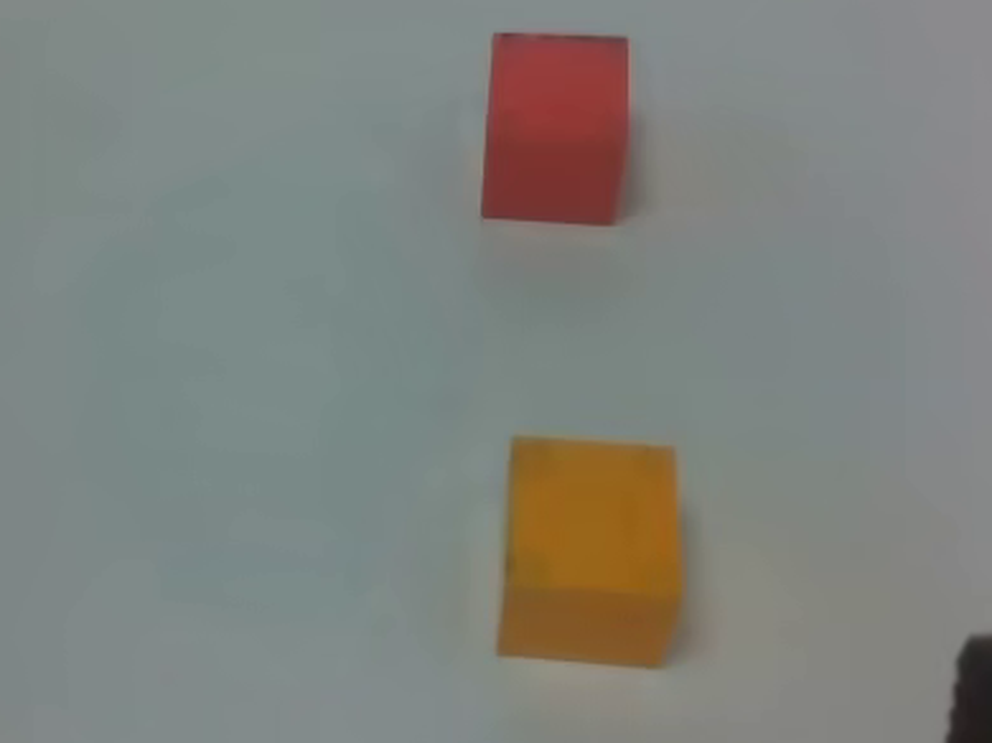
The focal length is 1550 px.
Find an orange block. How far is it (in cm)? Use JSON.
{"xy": [593, 522], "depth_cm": 36.2}
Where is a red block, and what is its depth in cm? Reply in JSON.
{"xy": [560, 90], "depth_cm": 44.6}
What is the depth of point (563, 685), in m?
0.374
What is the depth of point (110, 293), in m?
0.450
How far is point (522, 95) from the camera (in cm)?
44.5
